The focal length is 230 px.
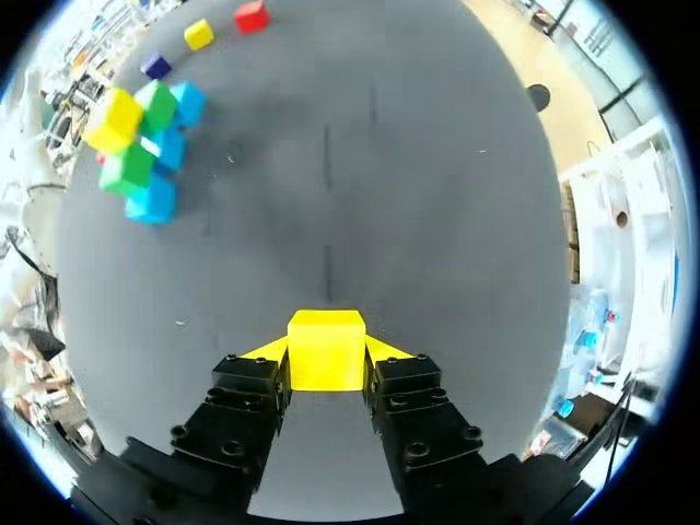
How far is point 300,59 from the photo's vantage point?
0.150 metres

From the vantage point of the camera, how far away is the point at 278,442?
0.133m

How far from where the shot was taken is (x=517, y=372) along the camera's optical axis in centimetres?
12.3

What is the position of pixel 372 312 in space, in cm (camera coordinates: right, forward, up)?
(2.2, 13.5, -3.4)

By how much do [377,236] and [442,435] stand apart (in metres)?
0.112

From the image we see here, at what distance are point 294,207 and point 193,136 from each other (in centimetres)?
12.1

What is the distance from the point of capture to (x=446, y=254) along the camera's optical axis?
0.437ft

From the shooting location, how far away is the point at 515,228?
13.0 cm

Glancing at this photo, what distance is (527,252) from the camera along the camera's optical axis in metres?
0.128

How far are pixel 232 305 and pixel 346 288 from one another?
0.076 metres

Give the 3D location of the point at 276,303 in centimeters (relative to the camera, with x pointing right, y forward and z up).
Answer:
(-3.7, 13.9, -3.0)

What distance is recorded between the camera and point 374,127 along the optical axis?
0.461 feet

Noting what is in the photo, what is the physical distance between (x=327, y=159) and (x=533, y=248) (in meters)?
0.166

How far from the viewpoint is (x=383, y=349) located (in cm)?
8.4

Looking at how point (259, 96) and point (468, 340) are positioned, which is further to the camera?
point (259, 96)

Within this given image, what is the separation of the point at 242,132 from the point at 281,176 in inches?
2.14

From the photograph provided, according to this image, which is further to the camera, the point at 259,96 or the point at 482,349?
the point at 259,96

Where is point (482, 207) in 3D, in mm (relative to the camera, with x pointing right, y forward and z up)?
(101, 133, 32)

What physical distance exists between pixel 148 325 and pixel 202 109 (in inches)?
7.78

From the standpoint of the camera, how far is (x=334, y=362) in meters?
0.082
